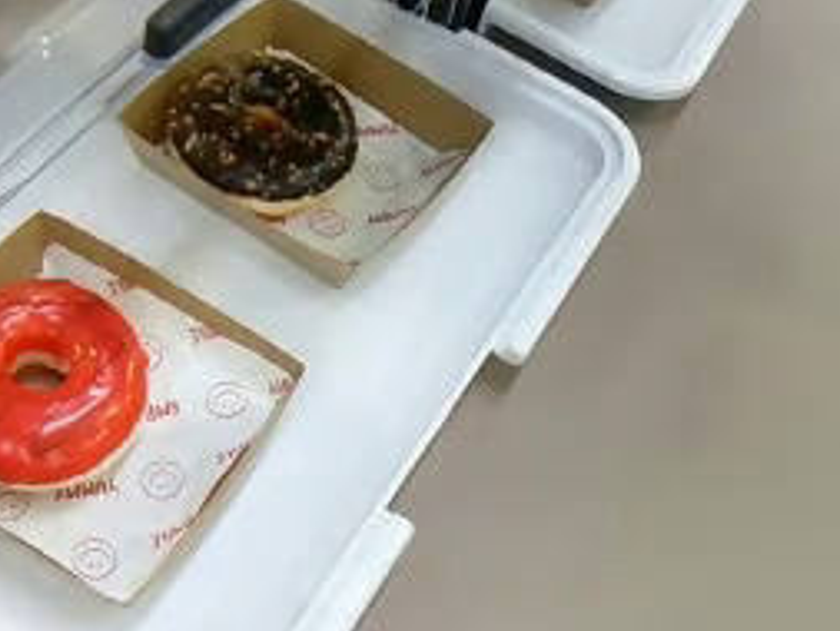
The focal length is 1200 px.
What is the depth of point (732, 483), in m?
0.564
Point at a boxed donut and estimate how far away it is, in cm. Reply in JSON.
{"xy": [380, 151], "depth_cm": 60.0}
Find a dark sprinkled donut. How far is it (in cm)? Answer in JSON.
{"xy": [263, 124], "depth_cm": 56.1}
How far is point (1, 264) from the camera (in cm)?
48.6
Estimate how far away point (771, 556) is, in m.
0.547
